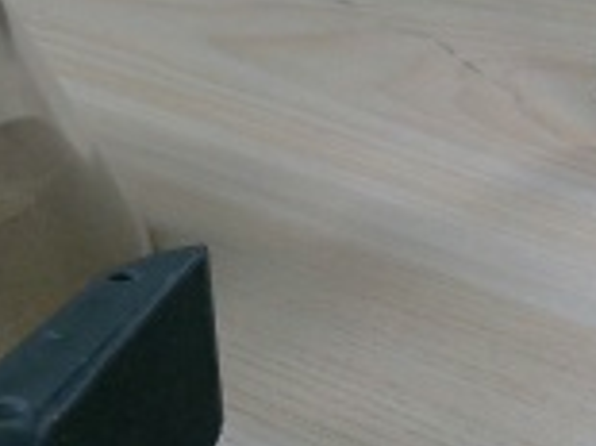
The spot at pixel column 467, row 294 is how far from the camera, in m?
about 0.093m

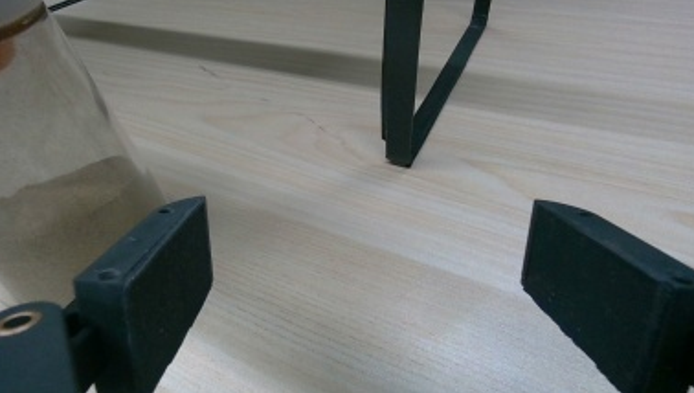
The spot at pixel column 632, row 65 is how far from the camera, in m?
about 0.154m

